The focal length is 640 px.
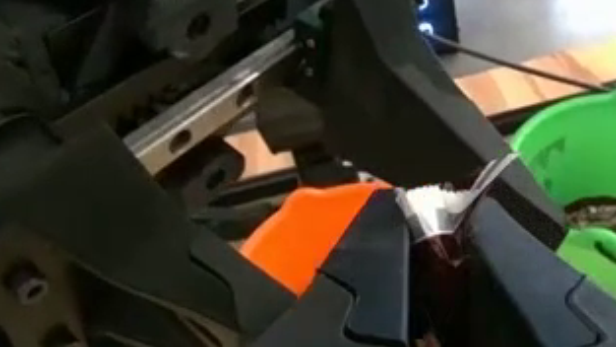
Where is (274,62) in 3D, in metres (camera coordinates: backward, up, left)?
(-0.162, 0.028, 0.008)

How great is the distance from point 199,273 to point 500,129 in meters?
0.63

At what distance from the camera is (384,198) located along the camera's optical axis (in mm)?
102

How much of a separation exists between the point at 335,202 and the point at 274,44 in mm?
351

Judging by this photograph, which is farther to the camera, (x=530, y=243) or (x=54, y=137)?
(x=54, y=137)

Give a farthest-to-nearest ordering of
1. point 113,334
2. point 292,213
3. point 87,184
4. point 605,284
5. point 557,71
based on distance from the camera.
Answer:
1. point 557,71
2. point 292,213
3. point 605,284
4. point 113,334
5. point 87,184

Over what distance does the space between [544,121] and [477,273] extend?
460 millimetres

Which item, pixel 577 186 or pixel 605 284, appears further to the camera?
pixel 577 186

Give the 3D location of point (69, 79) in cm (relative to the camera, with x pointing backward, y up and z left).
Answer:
(-13.9, 2.0, 4.9)

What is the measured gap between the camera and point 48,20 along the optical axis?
13.3cm

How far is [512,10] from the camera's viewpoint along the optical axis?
254.9 centimetres

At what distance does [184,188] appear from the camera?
171mm

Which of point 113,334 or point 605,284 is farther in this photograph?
point 605,284

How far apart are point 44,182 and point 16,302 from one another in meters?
0.02

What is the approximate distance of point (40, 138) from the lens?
0.403ft

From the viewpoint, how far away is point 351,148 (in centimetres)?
17.6

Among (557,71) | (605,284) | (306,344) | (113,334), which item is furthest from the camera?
(557,71)

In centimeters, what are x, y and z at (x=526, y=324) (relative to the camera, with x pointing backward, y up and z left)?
(-6.4, -1.5, -2.2)

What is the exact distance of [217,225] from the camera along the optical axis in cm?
68.1

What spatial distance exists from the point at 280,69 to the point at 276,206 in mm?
536

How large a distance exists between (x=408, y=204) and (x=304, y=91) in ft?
0.29

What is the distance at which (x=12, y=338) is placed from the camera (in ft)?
0.39

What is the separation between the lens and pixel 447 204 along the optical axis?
3.87 inches
